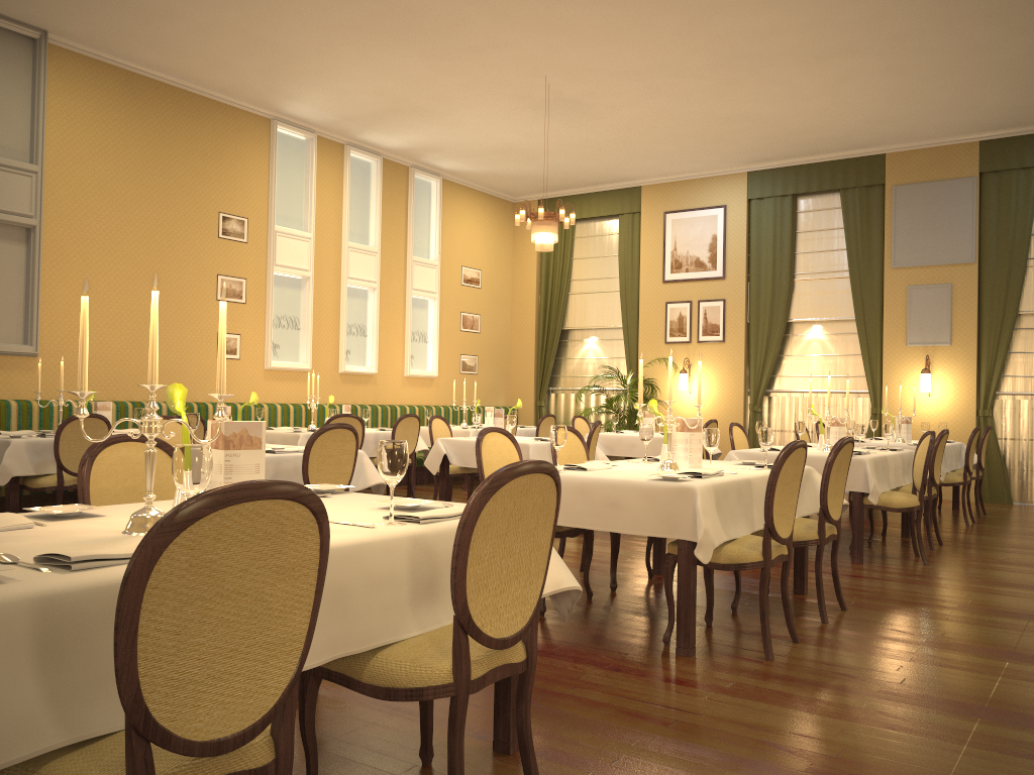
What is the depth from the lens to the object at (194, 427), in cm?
578.9
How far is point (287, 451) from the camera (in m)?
5.512
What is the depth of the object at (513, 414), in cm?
829.7
